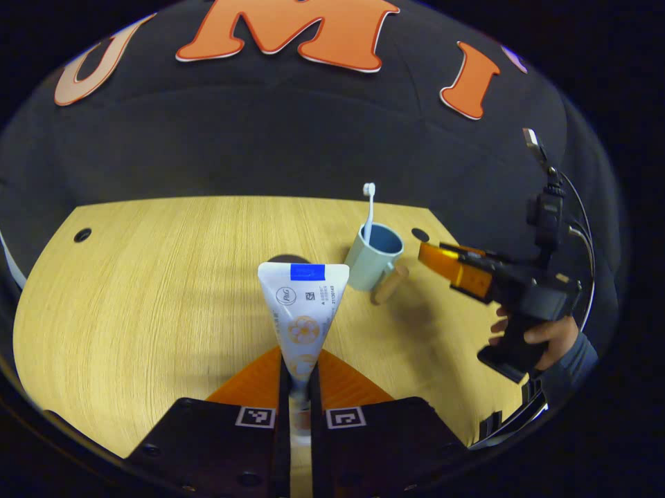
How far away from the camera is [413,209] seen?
743mm

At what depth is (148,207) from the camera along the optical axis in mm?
405

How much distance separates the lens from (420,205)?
781 millimetres

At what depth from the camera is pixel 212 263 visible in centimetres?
33.6

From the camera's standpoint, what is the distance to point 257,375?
0.291ft

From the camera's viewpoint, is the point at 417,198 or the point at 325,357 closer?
the point at 325,357

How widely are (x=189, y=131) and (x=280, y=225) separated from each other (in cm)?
33.9

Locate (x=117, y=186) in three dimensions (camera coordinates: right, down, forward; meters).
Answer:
(-0.591, -0.213, 0.376)

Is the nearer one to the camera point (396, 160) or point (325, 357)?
point (325, 357)

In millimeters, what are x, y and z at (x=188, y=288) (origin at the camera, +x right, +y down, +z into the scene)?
(-220, 71, 286)

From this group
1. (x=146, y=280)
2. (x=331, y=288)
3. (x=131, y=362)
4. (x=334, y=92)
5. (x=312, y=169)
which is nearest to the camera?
(x=331, y=288)

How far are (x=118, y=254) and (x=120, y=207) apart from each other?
21.6 cm

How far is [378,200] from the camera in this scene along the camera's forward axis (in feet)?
2.388

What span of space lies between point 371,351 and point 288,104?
0.561 m

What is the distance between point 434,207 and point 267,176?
0.627 meters

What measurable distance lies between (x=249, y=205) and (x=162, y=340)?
394mm

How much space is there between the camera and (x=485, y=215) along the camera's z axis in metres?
0.877

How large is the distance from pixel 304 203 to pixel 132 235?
0.434 metres

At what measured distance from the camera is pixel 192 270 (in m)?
0.312

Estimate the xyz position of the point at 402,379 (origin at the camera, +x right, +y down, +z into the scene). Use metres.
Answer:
(0.119, 0.225, 0.276)

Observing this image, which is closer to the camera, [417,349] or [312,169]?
[417,349]

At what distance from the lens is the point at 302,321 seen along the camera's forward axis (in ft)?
0.272

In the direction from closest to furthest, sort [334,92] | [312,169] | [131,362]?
[131,362], [334,92], [312,169]
